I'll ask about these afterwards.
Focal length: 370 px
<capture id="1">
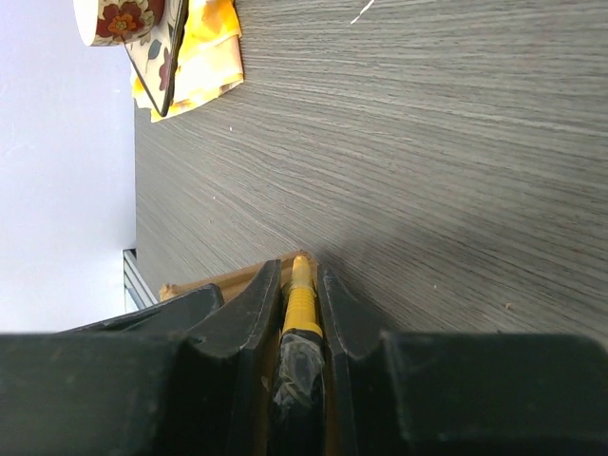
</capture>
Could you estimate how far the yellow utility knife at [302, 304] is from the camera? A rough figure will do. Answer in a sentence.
The yellow utility knife at [302, 304] appears at a camera distance of 10 centimetres.
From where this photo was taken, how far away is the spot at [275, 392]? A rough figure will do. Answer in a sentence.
The estimated depth of the spot at [275, 392] from the camera is 7 centimetres.
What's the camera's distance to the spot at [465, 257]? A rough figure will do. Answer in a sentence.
The spot at [465, 257] sits 16 centimetres from the camera.
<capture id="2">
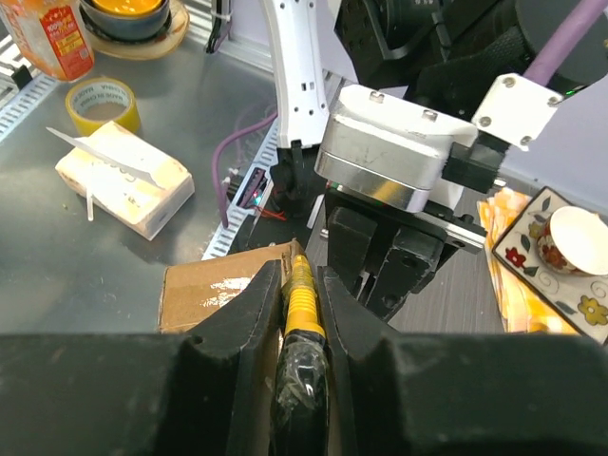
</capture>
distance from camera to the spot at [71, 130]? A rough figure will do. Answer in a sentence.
From where the picture was taken, the spot at [71, 130] is about 56 centimetres away.
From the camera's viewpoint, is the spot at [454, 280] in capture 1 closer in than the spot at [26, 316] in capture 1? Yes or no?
yes
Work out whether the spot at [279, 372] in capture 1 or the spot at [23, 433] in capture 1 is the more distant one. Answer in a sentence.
Checking the spot at [279, 372] in capture 1 against the spot at [23, 433] in capture 1, the farther from the camera turns out to be the spot at [279, 372] in capture 1.
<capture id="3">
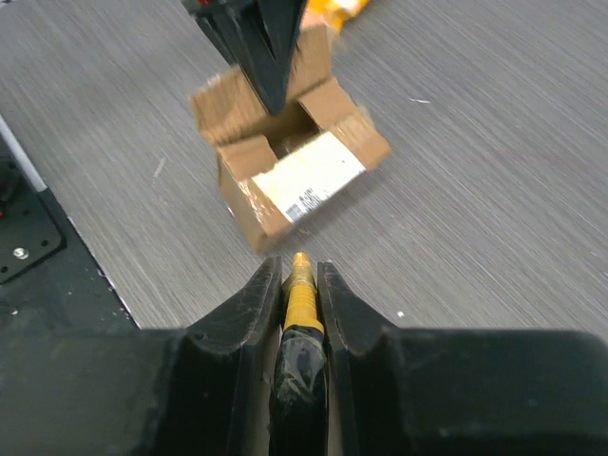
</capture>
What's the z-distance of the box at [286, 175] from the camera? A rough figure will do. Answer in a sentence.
The box at [286, 175] has a depth from the camera of 26 centimetres.
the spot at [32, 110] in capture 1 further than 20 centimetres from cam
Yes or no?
yes
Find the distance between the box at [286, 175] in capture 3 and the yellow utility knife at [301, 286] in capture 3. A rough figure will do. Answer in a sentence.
The distance from the box at [286, 175] in capture 3 to the yellow utility knife at [301, 286] in capture 3 is 16 centimetres.
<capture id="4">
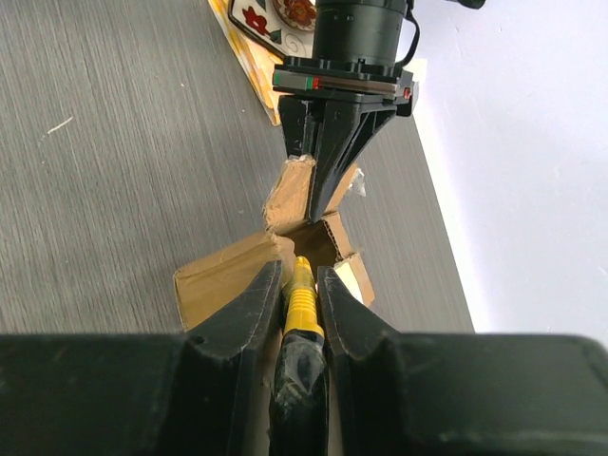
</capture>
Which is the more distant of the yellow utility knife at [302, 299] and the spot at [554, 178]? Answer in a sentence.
Seen from the camera, of the yellow utility knife at [302, 299] and the spot at [554, 178] the further one is the spot at [554, 178].
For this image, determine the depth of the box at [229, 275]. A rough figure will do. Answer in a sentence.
The camera sees the box at [229, 275] at a depth of 22 centimetres.
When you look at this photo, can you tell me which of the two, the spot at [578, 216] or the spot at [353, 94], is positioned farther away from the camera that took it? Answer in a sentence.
Seen from the camera, of the spot at [578, 216] and the spot at [353, 94] the further one is the spot at [578, 216].
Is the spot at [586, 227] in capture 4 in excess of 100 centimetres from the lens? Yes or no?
no
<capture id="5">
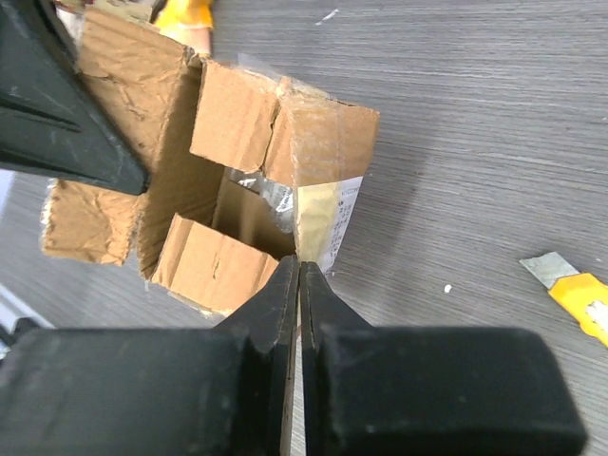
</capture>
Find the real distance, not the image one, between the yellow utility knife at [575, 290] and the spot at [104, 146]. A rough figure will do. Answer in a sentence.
The straight-line distance between the yellow utility knife at [575, 290] and the spot at [104, 146] is 25 centimetres.
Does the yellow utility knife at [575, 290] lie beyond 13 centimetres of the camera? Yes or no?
yes
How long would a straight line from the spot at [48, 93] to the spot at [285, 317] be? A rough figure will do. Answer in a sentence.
Between the spot at [48, 93] and the spot at [285, 317], the distance is 14 centimetres.
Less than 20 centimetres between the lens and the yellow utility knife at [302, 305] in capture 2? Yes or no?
yes
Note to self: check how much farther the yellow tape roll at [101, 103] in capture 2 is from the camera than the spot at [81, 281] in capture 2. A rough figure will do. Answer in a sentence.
The yellow tape roll at [101, 103] in capture 2 sits deeper in the scene than the spot at [81, 281] in capture 2, by 12 centimetres.
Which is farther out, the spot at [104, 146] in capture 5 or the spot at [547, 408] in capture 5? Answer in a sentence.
Of the spot at [104, 146] in capture 5 and the spot at [547, 408] in capture 5, the camera is farther from the spot at [104, 146] in capture 5.
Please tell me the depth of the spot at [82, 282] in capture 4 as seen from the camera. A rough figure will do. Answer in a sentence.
The spot at [82, 282] in capture 4 has a depth from the camera of 27 centimetres.
